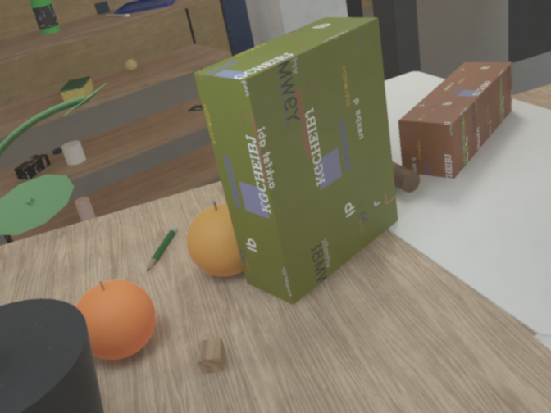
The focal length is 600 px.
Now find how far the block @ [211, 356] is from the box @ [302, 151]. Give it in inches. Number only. 7.4
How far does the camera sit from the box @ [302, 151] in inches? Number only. 20.4
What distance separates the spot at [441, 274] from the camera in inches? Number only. 22.0
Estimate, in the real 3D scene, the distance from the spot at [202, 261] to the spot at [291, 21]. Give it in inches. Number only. 81.8
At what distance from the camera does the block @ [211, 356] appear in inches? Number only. 19.4
